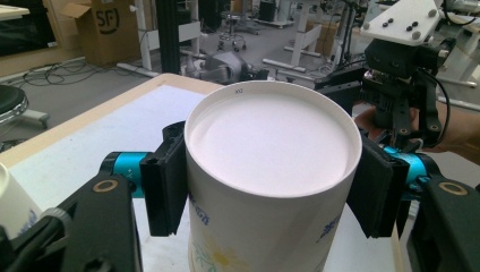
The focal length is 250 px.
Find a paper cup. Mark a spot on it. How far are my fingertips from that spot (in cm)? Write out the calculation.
Where the fingertips would meet: pixel (262, 149), depth ≈ 11.2 cm
Paper cup: pixel (272, 137), depth ≈ 8.8 cm
Forward = object depth − fingertip depth = 8.8 − 11.2 = -2.4 cm
Right of the fingertips ≈ 0.1 cm
Down from the fingertips ≈ -0.6 cm
Total distance = √(forward² + right² + down²) = √((-2.4)² + 0.1² + (-0.6)²) = 2.5 cm
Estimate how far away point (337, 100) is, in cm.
25.9
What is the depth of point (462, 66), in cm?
295.2
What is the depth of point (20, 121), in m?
1.46
